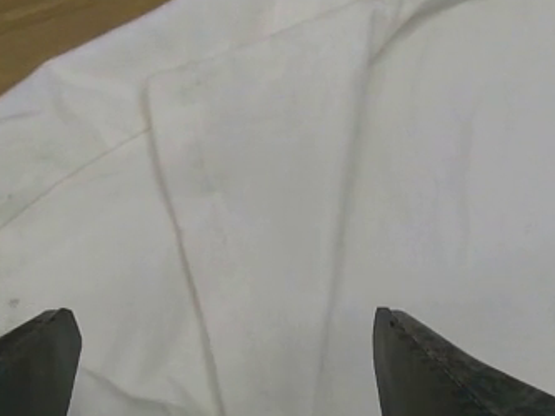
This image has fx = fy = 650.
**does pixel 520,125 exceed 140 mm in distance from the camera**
Yes

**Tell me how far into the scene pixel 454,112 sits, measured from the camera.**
It's 290 mm away.

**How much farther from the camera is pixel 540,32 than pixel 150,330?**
42 mm, approximately.

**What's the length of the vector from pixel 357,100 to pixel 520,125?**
roughly 73 mm

